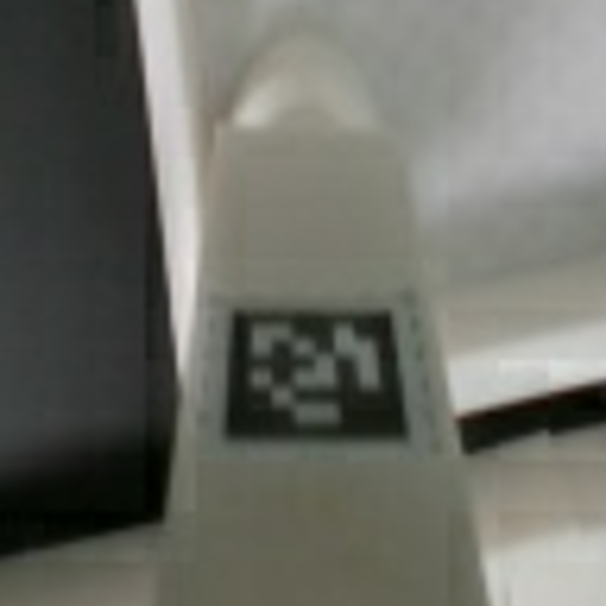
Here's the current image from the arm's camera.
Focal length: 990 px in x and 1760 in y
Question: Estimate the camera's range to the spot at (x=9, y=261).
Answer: 0.217 metres

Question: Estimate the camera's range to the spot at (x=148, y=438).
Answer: 0.224 metres

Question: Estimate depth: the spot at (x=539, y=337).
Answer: 0.191 metres

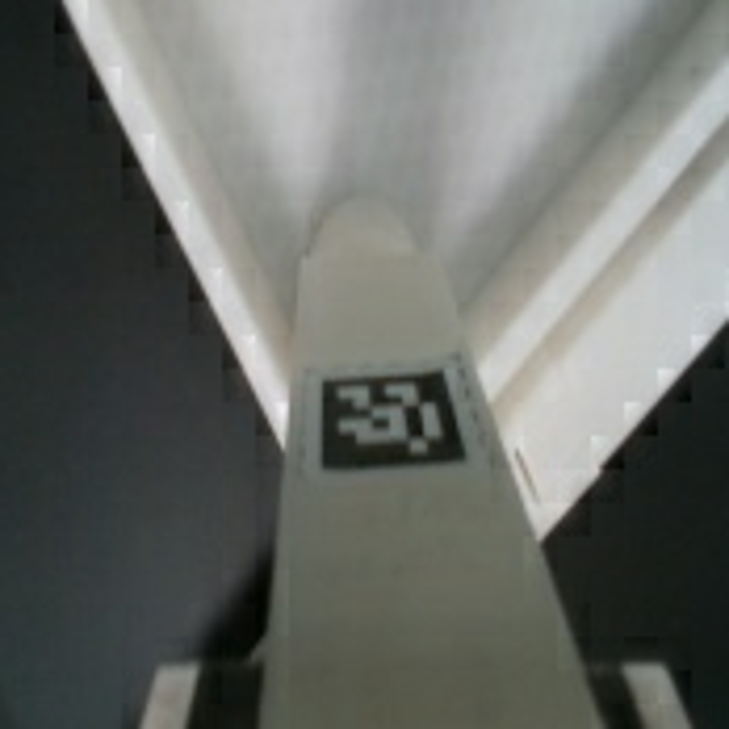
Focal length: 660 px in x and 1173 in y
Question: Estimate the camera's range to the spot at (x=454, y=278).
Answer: 0.185 metres

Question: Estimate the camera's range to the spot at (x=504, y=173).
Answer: 0.180 metres

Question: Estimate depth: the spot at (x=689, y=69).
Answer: 0.163 metres

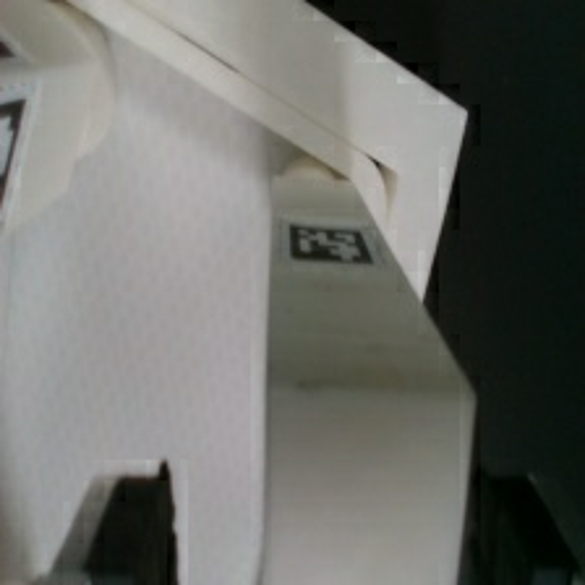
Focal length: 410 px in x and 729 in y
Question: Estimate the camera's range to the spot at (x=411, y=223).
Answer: 0.162 metres

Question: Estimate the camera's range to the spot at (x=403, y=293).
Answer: 0.080 metres

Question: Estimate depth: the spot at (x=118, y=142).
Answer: 0.177 metres

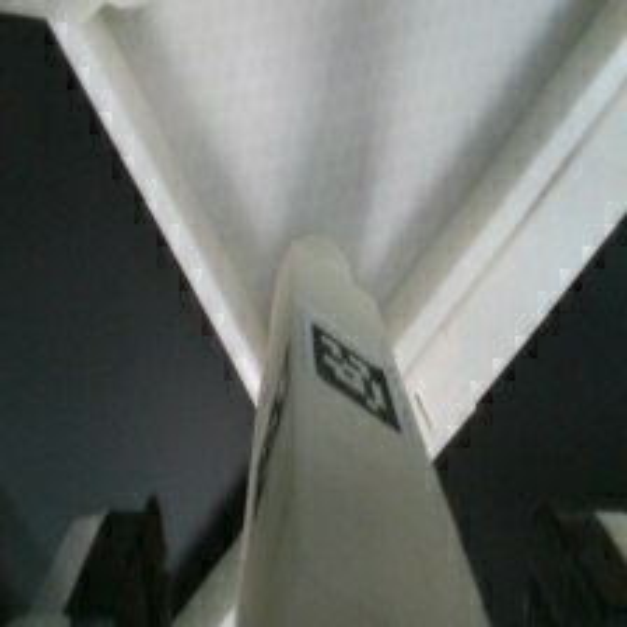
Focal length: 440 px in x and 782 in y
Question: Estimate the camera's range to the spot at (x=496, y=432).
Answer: 0.195 metres

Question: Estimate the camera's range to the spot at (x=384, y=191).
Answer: 0.174 metres

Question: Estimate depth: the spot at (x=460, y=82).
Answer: 0.169 metres

